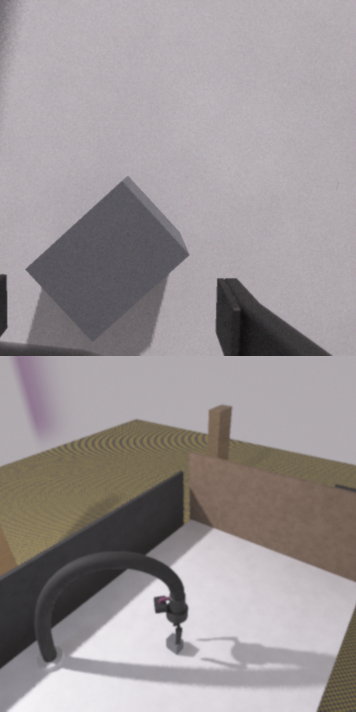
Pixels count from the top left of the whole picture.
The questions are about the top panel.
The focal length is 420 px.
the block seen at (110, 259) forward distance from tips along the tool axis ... 2.2 centimeters
